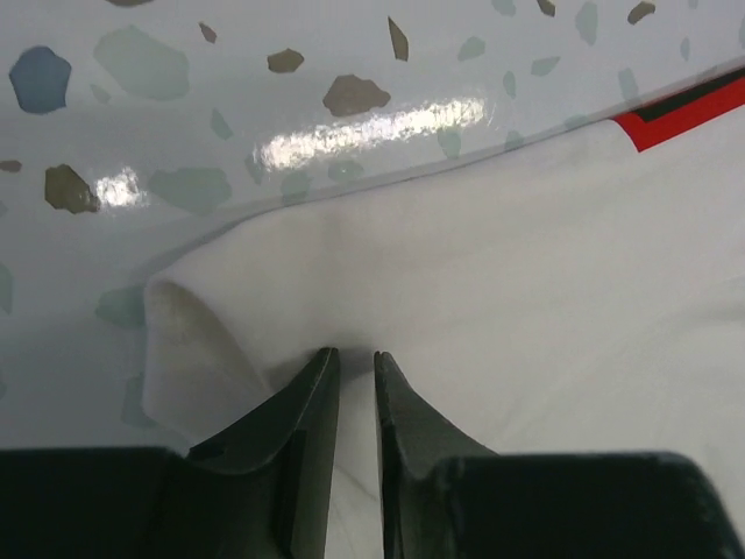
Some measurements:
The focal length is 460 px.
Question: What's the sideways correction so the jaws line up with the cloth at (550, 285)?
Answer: Right 74 mm

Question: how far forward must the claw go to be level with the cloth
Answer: 35 mm

